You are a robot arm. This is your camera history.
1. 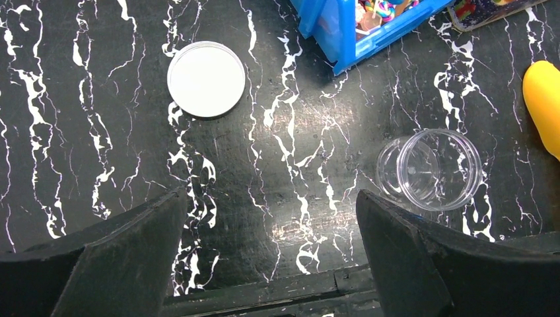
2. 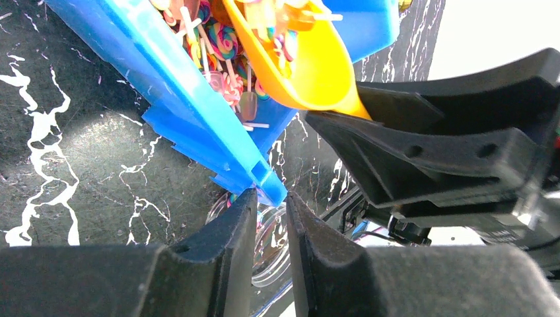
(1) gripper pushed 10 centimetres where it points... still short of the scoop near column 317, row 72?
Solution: No.
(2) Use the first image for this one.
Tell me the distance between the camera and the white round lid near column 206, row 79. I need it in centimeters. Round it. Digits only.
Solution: 32
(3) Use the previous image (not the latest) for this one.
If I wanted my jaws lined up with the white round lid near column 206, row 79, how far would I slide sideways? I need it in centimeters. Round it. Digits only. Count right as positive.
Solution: -8
